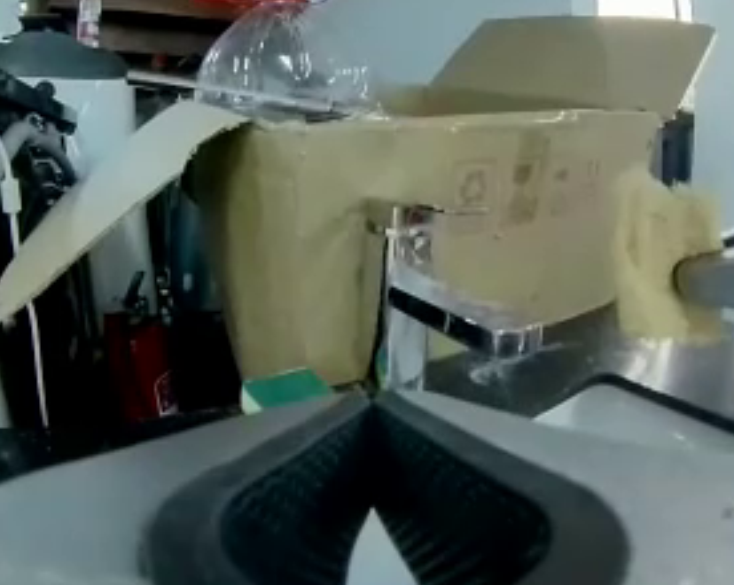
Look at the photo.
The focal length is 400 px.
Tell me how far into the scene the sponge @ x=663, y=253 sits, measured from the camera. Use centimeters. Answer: ~19.1 cm
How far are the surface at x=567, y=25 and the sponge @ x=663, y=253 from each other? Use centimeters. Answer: ~70.8 cm
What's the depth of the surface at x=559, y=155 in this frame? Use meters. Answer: ~0.376 m
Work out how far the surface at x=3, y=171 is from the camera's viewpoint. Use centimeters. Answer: ~31.7 cm
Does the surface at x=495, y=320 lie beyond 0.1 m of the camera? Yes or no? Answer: yes
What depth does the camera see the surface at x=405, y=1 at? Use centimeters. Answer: ~104.2 cm
